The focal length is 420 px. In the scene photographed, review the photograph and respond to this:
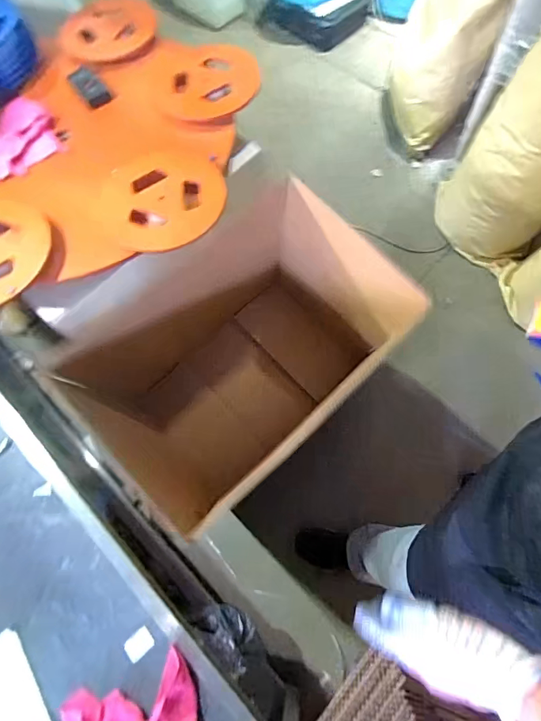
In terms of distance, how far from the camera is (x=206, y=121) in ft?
3.241

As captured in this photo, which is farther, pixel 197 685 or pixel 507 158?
pixel 507 158

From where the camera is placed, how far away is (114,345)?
1.062 meters

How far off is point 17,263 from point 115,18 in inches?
29.35

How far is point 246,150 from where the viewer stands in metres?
1.075

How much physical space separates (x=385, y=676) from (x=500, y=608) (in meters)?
0.159

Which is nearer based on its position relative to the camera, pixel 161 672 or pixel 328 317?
pixel 161 672

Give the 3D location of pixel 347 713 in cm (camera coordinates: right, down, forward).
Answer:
(9.1, 41.1, 50.2)

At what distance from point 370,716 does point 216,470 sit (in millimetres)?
700

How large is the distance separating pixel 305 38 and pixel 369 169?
2.562 feet

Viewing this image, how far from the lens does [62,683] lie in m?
0.665

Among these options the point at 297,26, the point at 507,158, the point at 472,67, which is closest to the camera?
the point at 507,158

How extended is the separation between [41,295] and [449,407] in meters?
1.060

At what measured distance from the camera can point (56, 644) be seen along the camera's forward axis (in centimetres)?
69.3

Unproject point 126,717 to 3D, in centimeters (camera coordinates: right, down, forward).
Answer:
(-20.4, 50.8, 62.8)

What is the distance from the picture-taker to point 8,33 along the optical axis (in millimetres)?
996

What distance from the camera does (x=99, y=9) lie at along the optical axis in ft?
3.521

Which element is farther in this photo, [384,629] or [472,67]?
[472,67]

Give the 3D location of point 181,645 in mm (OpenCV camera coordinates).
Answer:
(-138, 446, 681)

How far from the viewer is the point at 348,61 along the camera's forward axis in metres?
1.700

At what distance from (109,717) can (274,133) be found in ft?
5.929

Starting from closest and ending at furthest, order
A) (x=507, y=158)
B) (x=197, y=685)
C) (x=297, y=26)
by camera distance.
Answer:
(x=197, y=685)
(x=507, y=158)
(x=297, y=26)

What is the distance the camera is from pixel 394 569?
2.641 feet
